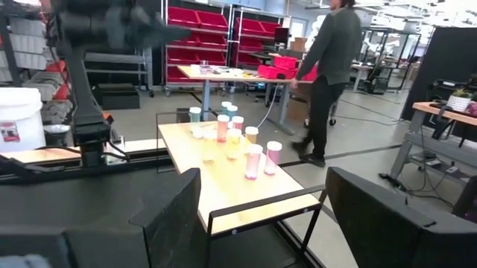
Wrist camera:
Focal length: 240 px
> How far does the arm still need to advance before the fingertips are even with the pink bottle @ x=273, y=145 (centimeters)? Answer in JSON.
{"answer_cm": 31.9}
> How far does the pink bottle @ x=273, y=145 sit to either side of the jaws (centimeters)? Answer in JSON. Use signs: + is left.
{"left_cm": -5.3}
